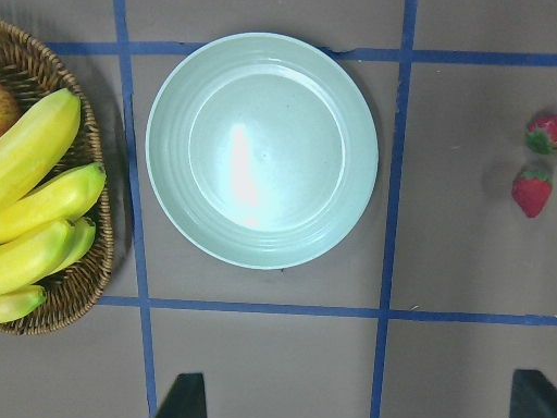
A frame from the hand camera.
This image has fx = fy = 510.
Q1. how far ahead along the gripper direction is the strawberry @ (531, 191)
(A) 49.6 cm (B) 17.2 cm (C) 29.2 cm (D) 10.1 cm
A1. C

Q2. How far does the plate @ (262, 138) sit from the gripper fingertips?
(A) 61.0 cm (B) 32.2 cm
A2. B

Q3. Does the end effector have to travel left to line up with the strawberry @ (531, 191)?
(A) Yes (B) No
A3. B

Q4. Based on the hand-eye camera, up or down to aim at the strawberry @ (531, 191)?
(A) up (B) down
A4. A

